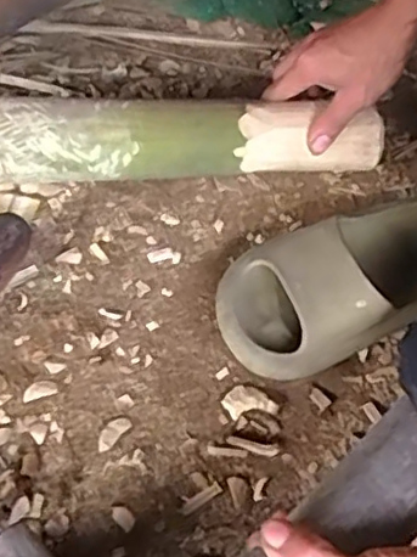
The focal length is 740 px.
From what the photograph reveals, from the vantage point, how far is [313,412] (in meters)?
0.558

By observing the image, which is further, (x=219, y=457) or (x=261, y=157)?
(x=261, y=157)

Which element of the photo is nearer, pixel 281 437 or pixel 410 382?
pixel 410 382

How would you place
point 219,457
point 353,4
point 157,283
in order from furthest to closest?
point 353,4, point 157,283, point 219,457

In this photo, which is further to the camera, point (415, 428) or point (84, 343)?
point (84, 343)

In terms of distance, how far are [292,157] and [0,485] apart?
1.136 feet

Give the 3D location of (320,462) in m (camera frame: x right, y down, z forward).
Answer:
(0.079, 0.130, 0.538)

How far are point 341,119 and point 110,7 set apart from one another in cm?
30.9

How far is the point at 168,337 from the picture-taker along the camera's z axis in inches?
22.72

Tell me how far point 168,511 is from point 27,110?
319 millimetres

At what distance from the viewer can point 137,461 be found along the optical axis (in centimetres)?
52.6

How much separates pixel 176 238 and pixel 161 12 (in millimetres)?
283

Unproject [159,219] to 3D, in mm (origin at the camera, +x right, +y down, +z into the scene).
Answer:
(-42, -51, 634)

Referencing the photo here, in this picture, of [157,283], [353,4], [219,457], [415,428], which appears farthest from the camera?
[353,4]

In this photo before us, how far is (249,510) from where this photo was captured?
51.8 centimetres

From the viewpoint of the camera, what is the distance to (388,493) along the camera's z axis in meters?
0.441

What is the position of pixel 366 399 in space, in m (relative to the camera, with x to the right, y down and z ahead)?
(0.119, 0.090, 0.570)

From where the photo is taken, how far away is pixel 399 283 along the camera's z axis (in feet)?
1.974

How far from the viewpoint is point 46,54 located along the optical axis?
28.38 inches

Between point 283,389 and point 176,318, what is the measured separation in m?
0.099

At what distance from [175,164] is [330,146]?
13.4cm

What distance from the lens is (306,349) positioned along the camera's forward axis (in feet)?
1.795

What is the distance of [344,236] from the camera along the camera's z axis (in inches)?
23.73
